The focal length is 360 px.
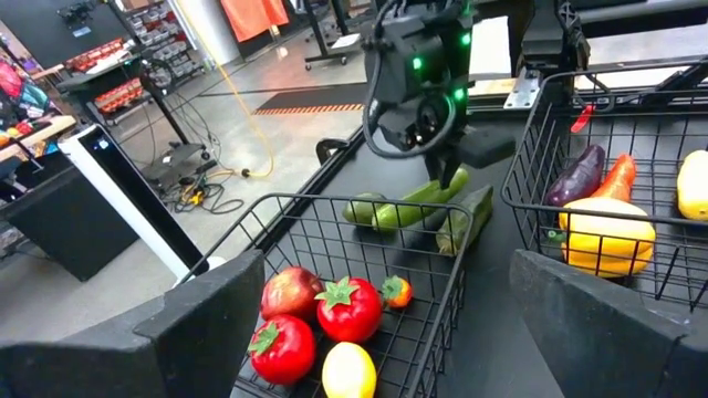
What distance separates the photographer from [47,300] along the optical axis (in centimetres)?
233.8

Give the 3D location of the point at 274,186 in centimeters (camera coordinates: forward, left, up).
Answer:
(254.1, 58.3, 11.3)

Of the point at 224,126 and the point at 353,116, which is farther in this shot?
the point at 224,126

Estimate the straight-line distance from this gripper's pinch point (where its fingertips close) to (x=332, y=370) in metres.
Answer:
0.268

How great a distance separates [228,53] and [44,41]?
3707mm

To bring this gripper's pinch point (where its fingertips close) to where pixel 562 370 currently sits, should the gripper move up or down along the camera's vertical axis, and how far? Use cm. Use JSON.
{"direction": "down", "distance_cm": 2.1}

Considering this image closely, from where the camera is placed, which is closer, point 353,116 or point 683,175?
point 683,175

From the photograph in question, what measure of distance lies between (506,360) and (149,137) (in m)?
4.593

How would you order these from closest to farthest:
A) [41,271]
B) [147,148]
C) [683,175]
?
[683,175]
[41,271]
[147,148]

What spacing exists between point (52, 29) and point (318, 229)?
2.977 m

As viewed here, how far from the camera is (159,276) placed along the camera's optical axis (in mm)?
2155

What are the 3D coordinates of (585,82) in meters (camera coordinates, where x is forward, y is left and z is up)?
(0.665, -0.428, 0.225)

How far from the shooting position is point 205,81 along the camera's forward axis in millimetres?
5592

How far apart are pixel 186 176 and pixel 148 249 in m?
0.881

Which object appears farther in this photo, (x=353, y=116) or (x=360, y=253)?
(x=353, y=116)

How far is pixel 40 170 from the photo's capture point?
2496mm

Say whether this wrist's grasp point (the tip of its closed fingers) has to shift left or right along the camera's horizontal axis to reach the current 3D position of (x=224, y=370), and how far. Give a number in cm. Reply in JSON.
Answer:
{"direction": "left", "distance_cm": 4.0}

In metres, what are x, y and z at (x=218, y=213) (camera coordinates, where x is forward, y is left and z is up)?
(2.488, 0.964, -0.082)

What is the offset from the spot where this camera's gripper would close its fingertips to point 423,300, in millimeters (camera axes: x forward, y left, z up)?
(310, -67, -96)

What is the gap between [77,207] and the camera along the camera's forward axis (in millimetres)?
2326

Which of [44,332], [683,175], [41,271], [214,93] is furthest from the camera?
[214,93]

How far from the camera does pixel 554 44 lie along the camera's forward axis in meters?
0.540

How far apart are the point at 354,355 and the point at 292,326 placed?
7.3 cm

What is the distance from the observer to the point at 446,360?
1.177 ft

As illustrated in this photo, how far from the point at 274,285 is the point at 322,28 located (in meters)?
5.227

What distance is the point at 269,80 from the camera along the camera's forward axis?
469.9 cm

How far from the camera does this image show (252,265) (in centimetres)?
9.4
